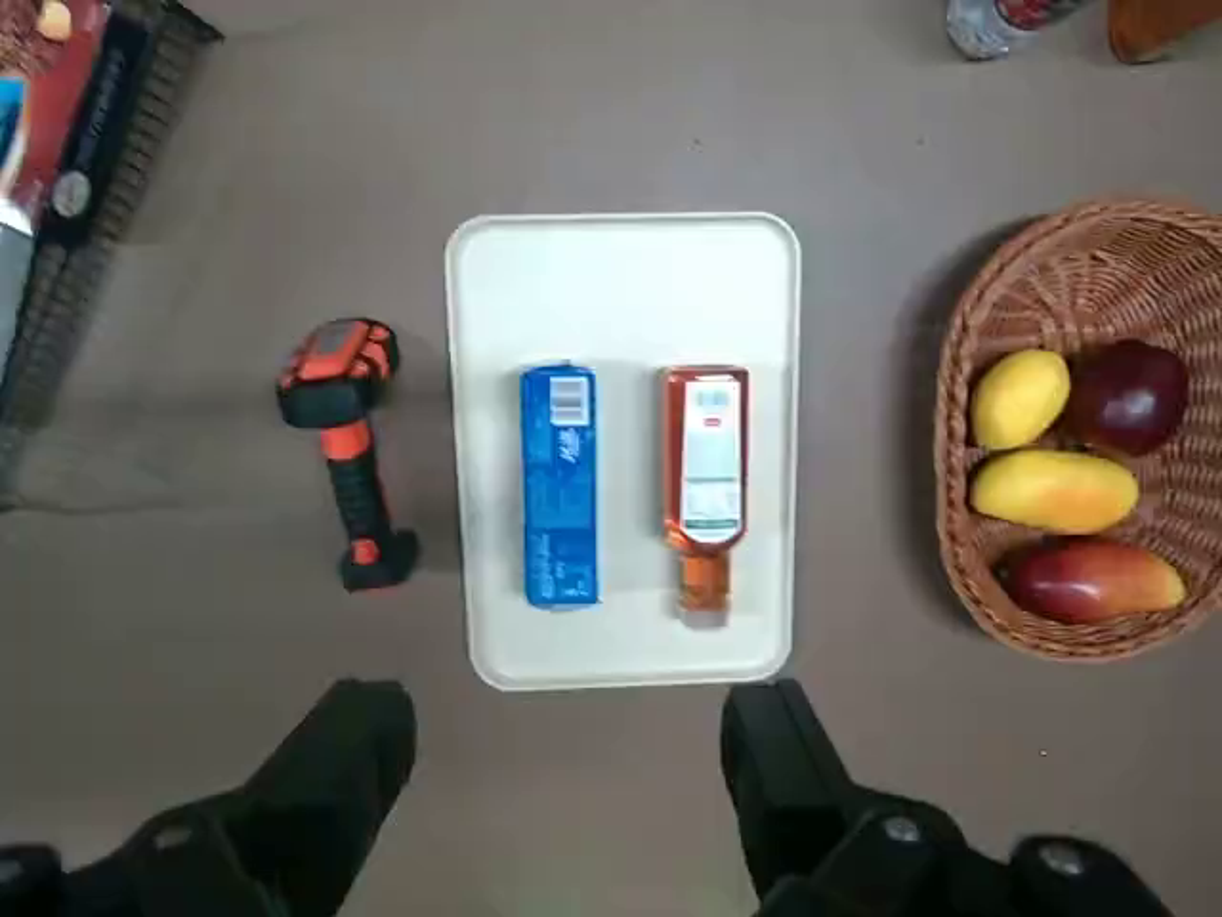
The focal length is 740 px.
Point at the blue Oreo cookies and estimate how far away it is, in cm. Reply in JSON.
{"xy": [560, 480], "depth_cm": 53.0}
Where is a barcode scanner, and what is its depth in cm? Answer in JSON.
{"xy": [348, 442], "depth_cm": 49.1}
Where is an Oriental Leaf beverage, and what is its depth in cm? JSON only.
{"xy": [703, 488], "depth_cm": 53.1}
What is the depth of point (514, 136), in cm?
53.5
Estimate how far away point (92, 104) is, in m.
0.474
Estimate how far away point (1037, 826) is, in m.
0.671
